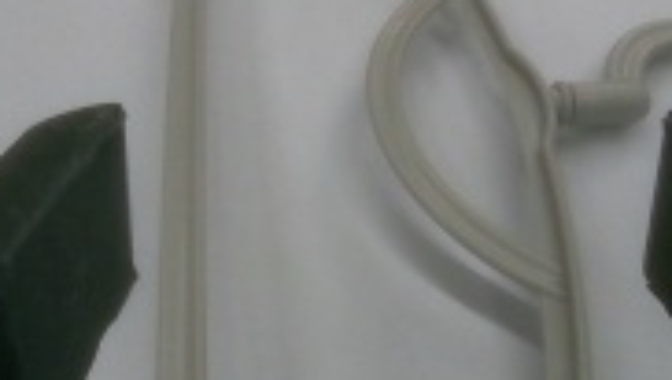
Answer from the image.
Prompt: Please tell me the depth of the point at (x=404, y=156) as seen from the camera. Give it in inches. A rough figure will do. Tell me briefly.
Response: The point at (x=404, y=156) is at a depth of 8 in.

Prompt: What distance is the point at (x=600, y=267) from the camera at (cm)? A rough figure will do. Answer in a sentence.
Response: From where the picture was taken, the point at (x=600, y=267) is about 21 cm away.

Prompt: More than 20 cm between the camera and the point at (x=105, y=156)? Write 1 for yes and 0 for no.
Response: 0

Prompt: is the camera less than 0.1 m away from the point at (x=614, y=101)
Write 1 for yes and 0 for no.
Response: 0

